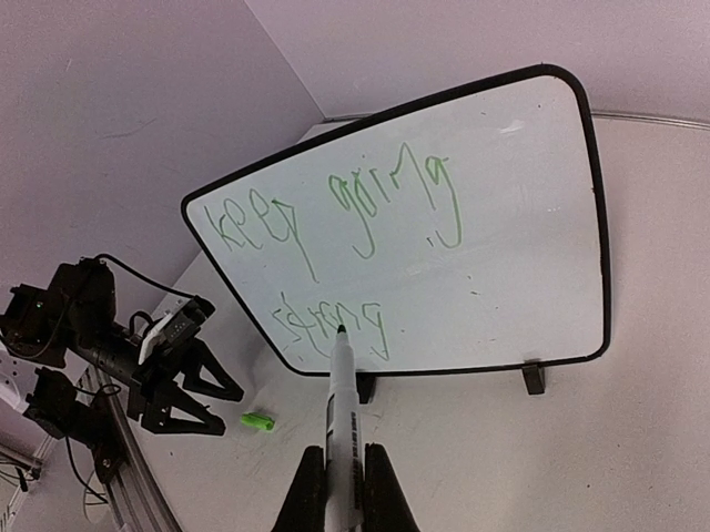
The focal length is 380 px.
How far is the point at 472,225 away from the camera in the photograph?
0.699ft

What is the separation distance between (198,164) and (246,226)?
525 millimetres

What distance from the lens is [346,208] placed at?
238 mm

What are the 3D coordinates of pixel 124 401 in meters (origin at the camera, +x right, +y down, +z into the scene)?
(-0.379, 0.230, 0.550)

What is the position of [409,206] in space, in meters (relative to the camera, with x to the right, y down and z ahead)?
(0.037, -0.035, 0.221)

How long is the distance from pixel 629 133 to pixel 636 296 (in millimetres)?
239

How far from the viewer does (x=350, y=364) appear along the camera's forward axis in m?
0.12

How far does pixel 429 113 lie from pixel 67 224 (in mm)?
672

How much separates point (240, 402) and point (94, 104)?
576 millimetres

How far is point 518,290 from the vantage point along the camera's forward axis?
0.23 meters

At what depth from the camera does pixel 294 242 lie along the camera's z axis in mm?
271

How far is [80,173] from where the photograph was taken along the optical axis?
1.846 ft

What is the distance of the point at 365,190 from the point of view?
22.5 centimetres

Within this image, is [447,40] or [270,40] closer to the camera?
[447,40]

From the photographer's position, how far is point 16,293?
30.9 cm

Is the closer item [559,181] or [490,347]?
[559,181]

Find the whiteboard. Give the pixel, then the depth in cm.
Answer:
(510,222), 20.2 cm

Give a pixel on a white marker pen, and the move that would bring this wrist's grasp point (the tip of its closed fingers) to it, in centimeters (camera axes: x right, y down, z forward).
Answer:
(338, 400), offset (-0.5, -1.1, 1.6)

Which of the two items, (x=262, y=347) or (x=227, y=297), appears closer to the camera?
(x=262, y=347)
